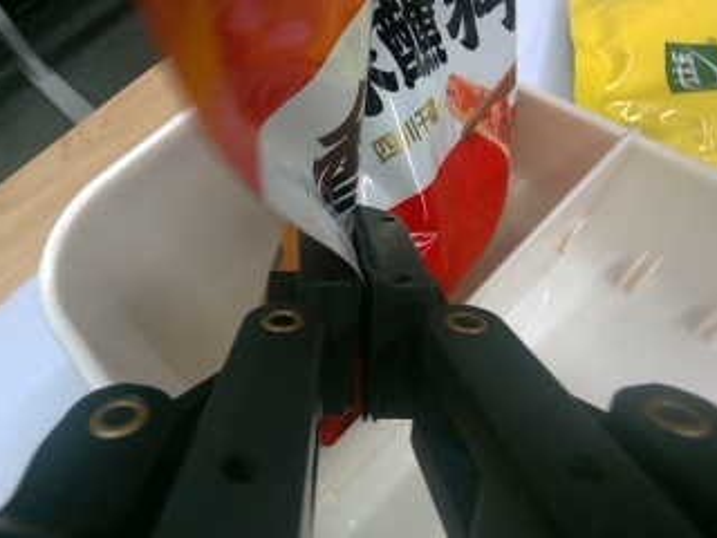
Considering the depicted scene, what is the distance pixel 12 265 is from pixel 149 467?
0.236 meters

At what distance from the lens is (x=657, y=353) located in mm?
161

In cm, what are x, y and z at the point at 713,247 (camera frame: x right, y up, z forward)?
(9.9, 0.6, 14.5)

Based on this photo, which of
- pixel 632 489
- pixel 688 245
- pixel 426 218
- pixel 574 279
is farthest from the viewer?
pixel 574 279

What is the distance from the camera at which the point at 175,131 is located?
106 mm

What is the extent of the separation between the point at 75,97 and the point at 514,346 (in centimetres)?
149.1

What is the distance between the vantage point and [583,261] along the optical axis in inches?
7.01

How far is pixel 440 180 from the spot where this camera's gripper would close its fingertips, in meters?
0.034

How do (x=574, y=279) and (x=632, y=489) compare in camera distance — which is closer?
(x=632, y=489)

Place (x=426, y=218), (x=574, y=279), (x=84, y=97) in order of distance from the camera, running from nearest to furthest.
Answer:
(x=426, y=218), (x=574, y=279), (x=84, y=97)

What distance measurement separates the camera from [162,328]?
0.124m

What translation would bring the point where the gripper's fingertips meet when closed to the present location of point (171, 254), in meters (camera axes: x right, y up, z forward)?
(-0.043, -0.001, 0.013)

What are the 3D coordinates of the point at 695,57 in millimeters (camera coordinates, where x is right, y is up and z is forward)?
(133, 84, 205)

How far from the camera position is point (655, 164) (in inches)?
5.61

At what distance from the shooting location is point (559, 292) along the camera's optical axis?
0.574 feet

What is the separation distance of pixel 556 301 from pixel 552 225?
40 mm

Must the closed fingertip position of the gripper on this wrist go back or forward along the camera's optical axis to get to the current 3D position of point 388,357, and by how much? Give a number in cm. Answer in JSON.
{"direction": "back", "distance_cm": 2.4}

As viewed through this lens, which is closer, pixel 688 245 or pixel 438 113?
pixel 438 113

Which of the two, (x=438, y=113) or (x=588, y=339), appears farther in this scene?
(x=588, y=339)

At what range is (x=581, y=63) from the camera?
21.0 cm

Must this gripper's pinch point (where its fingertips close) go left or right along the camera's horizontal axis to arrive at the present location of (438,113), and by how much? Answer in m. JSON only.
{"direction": "right", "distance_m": 0.024}

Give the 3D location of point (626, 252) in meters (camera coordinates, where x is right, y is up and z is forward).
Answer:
(0.087, 0.006, 0.167)

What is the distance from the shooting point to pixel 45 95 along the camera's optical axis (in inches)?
50.25

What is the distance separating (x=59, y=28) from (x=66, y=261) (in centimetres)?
176.9

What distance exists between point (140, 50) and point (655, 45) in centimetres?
146.2

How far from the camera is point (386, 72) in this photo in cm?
10.2

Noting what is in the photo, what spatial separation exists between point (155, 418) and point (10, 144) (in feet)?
4.866
